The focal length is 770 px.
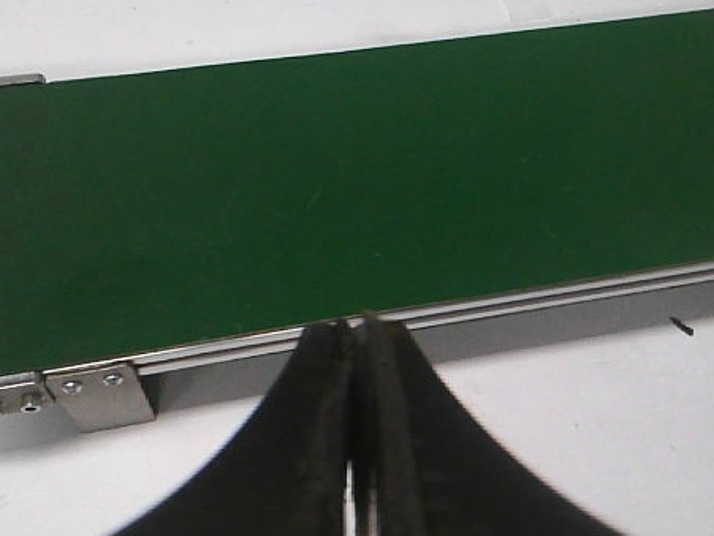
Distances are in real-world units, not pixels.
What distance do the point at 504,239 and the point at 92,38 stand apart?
297mm

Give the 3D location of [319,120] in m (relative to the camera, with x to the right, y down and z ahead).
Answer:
(-0.019, -0.071, 0.372)

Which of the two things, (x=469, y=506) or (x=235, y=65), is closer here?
(x=469, y=506)

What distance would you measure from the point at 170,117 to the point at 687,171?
0.249 meters

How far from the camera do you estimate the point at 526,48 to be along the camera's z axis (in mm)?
404

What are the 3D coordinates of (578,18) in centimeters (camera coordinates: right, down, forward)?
(15.0, -16.9, 51.4)

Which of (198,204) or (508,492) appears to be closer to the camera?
(508,492)

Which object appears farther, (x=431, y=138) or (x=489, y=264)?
(x=431, y=138)

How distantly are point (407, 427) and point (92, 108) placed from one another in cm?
32.6

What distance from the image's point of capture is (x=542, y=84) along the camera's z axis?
0.392 metres

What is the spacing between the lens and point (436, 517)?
0.069 metres

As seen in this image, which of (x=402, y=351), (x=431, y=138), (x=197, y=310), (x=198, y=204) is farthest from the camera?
(x=431, y=138)

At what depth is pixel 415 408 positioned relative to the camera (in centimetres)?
9.0

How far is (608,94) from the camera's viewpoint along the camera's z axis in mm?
392

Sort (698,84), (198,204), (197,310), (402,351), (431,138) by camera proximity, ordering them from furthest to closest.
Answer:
(698,84), (431,138), (198,204), (197,310), (402,351)

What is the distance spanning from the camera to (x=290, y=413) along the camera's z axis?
0.296 ft

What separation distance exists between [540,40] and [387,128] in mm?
105

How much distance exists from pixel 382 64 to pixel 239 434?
331mm

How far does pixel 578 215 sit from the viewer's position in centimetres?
35.4

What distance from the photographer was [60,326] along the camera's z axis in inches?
12.40

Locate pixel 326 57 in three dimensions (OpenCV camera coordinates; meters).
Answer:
(-0.016, -0.108, 0.392)

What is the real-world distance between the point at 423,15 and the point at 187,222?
25.2 cm

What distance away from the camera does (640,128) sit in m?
0.382
